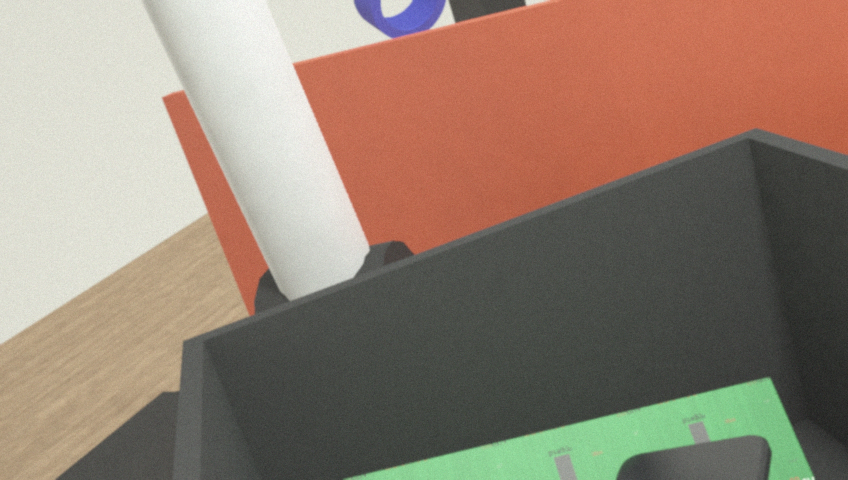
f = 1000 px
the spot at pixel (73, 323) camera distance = 485.2 cm
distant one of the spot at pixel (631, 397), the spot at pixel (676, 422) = The spot at pixel (631, 397)
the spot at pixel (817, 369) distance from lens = 68.0 cm
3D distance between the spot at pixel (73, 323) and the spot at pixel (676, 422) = 471.7 cm
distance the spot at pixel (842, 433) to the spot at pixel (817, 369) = 4.6 cm
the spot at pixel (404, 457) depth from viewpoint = 66.6 cm
